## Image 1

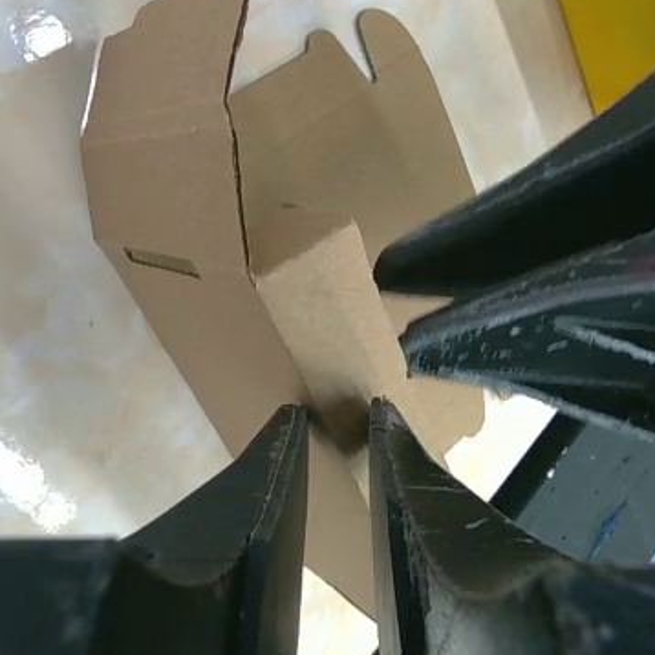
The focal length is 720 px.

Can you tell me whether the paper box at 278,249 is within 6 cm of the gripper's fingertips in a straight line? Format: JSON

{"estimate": true}

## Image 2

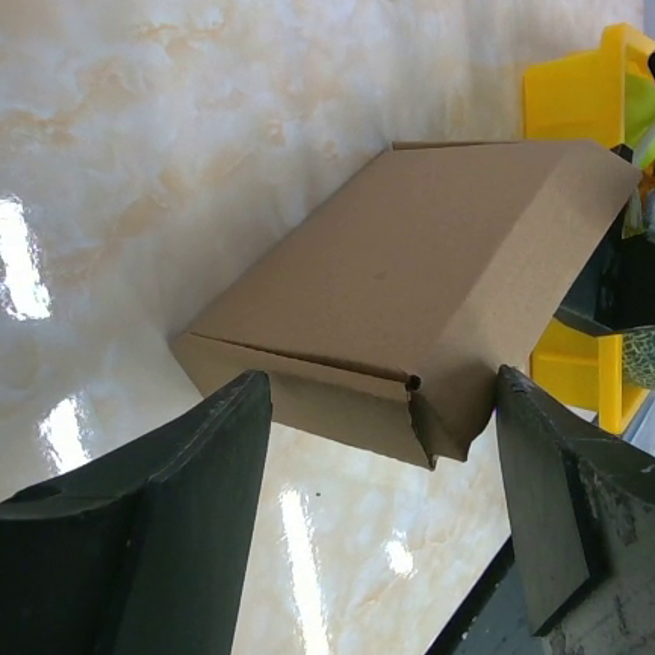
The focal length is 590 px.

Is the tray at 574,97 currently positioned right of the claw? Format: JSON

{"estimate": true}

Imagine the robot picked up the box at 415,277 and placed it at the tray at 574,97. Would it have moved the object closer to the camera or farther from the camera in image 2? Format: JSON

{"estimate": "farther"}

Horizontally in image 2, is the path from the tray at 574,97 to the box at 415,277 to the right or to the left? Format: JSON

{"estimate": "left"}

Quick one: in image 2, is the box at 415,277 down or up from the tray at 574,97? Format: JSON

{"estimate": "down"}

